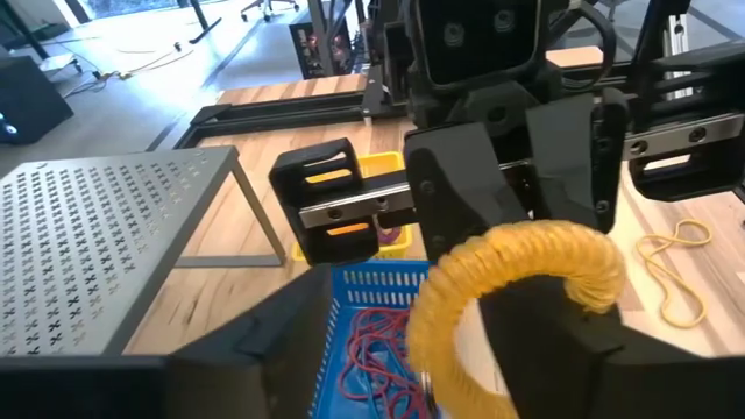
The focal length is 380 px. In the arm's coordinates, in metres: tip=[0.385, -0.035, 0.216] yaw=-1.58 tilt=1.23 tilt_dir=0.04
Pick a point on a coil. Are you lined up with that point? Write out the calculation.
Coil: pixel (510, 255)
Spot straight below the gripper: (428, 392)
Offset right in the picture: about 0.022 m
Offset up in the picture: about -0.019 m, ignoring height (the point only appears above the landing spot because of the viewpoint)
Picture right, in the arm's axes = (cos(yaw), sin(yaw)) = (cos(-1.58), sin(-1.58)) = (-0.009, -1.000)
Picture up, in the arm's axes = (-sin(yaw), cos(yaw)) = (1.000, -0.009)
Move = offset right * picture right + offset up * picture up = 0.022 * (-0.009, -1.000) + (-0.019) * (1.000, -0.009) = (-0.019, -0.022) m
Goal = tip + move = (0.385, -0.035) + (-0.019, -0.022) = (0.366, -0.057) m
Length of the move = sqrt((-0.019)^2 + (-0.022)^2) = 0.029 m
Lined up (within 0.02 m)? 0.029 >= 0.02, so no
